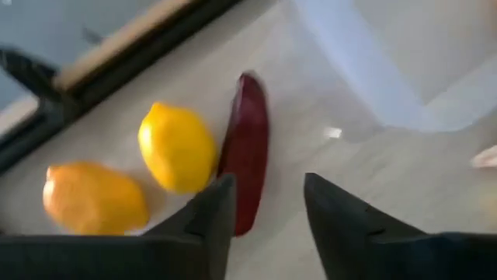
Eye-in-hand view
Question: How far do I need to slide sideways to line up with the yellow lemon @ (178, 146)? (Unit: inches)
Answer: 2.3 in left

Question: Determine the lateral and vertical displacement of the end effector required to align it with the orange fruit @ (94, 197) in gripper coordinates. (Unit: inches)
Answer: 4.5 in left, then 1.4 in down

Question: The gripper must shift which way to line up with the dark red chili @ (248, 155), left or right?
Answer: left

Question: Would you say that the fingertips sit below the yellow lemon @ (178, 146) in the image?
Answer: yes

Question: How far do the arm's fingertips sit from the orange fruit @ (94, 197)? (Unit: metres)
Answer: 0.129 m

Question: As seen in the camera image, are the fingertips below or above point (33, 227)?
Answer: above

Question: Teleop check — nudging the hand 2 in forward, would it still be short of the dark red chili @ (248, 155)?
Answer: yes

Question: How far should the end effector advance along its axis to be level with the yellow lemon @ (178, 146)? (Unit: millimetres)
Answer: 61 mm

